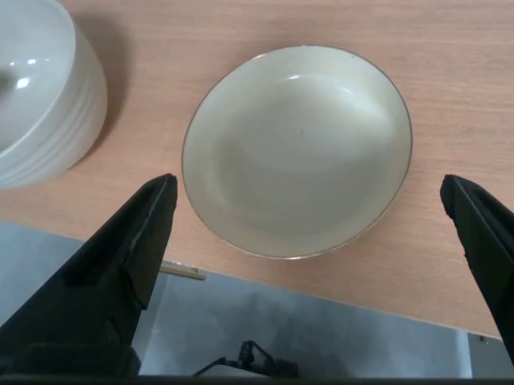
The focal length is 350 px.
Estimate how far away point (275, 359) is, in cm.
92.8
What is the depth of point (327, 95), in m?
0.236
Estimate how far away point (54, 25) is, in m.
0.260
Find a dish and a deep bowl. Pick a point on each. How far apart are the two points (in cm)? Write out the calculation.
Dish: at (298, 150), depth ≈ 22.9 cm
Deep bowl: at (9, 96), depth ≈ 28.6 cm
Gap across the image ≈ 24.2 cm
Depth gap = 28.6 − 22.9 = 5.7 cm
Straight-line distance = √(gap across the image² + depth gap²) = √(24.2² + 5.7²) = 24.9 cm
